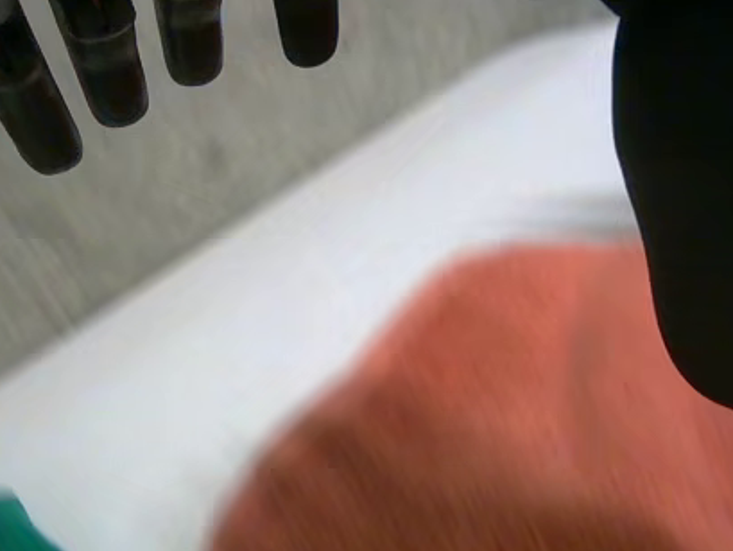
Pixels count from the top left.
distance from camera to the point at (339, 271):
48.8 centimetres
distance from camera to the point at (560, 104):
61.2 centimetres
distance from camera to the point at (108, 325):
61.3 centimetres
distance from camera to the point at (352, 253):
51.0 centimetres
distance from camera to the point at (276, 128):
75.5 centimetres
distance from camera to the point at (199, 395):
40.8 centimetres
